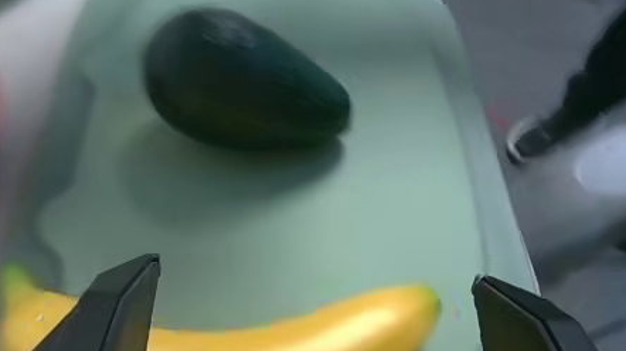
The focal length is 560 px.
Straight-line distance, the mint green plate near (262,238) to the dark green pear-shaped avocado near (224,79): 2.6 inches.
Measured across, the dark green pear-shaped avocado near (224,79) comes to 2.0 inches.
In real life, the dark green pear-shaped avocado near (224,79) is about 3.4 inches long.
